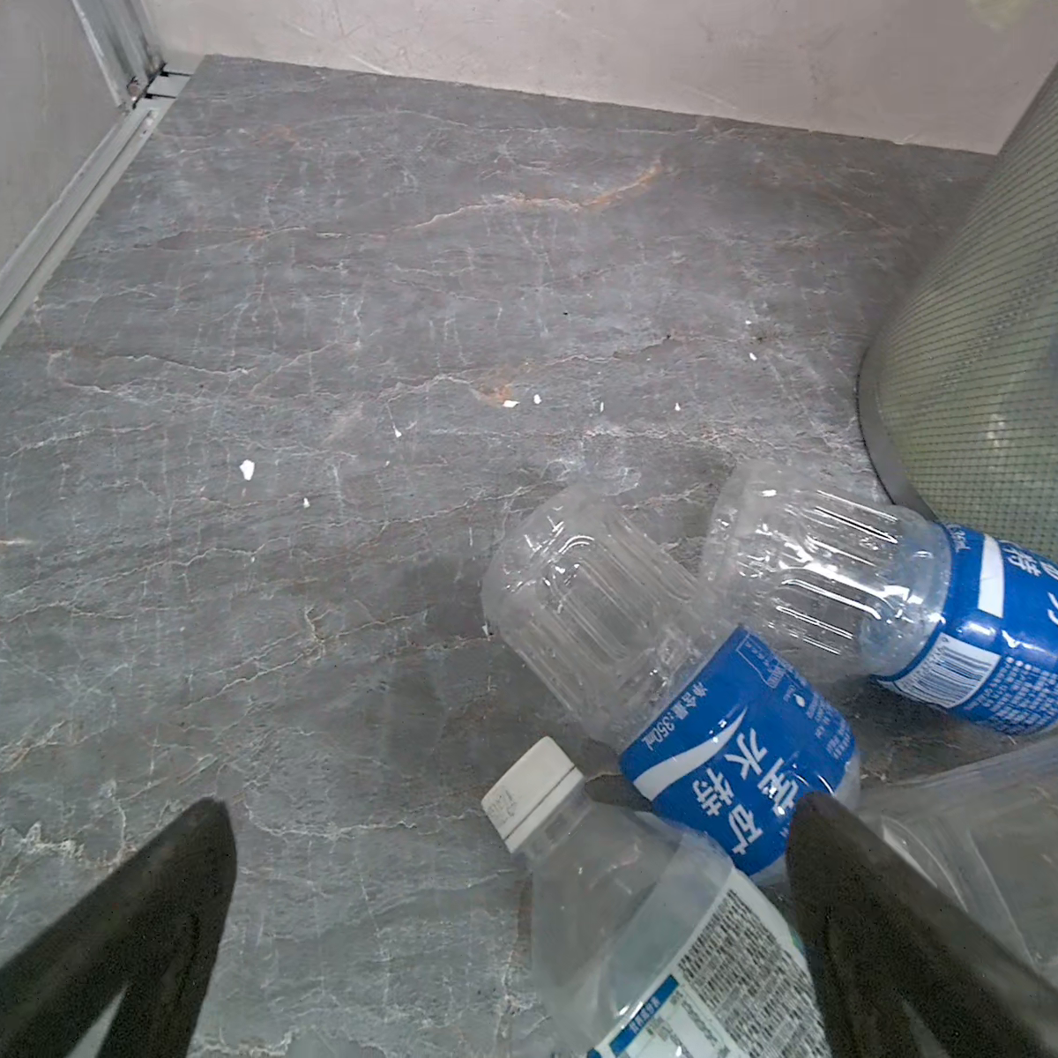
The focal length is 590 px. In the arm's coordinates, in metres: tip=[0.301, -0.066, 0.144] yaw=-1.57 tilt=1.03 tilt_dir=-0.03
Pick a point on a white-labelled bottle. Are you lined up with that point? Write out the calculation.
White-labelled bottle: at (658, 935)
Going straight down, the gripper lands at: (489, 874)
Offset right in the image ≈ 0.040 m
Offset up in the image ≈ -0.015 m
Image right, in the arm's axes = (cos(yaw), sin(yaw)) = (cos(-1.57), sin(-1.57)) = (0.001, -1.000)
Image up, in the arm's axes = (-sin(yaw), cos(yaw)) = (1.000, 0.001)
Move = offset right × image right + offset up × image up = 0.040 × (0.001, -1.000) + (-0.015) × (1.000, 0.001) = (-0.015, -0.040) m
Target = tip + move = (0.301, -0.066) + (-0.015, -0.040) = (0.286, -0.106) m
Distance to move = √((-0.015)² + (-0.040)²) = 0.043 m
Lined up (within 0.02 m)? 0.043 ≥ 0.02, so no
